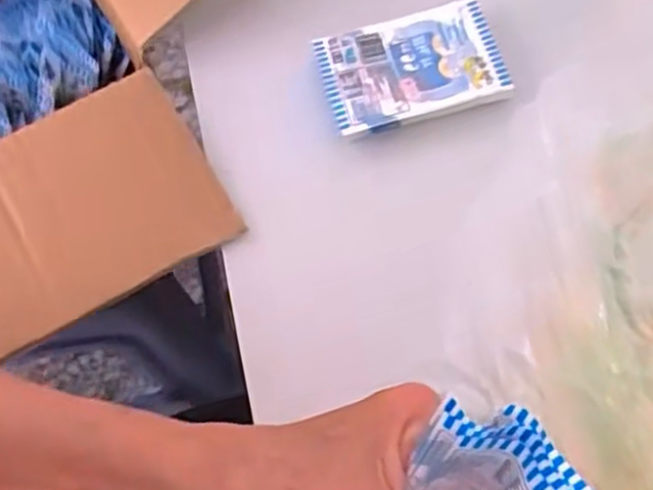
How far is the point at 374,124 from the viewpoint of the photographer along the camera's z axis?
436 mm

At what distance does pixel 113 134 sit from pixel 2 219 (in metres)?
0.077

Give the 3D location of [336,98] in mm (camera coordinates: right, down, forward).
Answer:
(6, -86, 439)

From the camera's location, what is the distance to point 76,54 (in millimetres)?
554

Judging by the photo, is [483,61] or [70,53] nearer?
[483,61]

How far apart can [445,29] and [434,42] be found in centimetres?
1.1

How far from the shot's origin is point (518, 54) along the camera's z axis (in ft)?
1.644

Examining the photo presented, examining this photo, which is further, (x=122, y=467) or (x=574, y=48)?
(x=574, y=48)

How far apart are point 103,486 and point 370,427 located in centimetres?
10.5

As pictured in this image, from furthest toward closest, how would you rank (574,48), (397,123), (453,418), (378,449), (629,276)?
(574,48) → (397,123) → (629,276) → (378,449) → (453,418)

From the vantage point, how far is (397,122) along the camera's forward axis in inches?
17.13

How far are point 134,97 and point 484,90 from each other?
0.205 metres

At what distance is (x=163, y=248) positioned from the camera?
0.410 meters

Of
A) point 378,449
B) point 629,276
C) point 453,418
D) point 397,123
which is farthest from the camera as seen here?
point 397,123

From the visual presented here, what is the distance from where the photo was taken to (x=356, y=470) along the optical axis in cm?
24.7

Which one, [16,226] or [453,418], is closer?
[453,418]

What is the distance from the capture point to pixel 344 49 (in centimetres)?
44.9

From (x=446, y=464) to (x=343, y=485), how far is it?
36 mm

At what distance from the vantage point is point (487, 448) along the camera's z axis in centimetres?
22.4

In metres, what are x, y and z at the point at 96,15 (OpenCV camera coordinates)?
(-0.176, -0.176, 0.578)

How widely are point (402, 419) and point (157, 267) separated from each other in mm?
204

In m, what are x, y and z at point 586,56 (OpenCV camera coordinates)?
(0.175, -0.127, 0.501)

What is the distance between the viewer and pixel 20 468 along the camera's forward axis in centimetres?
29.1
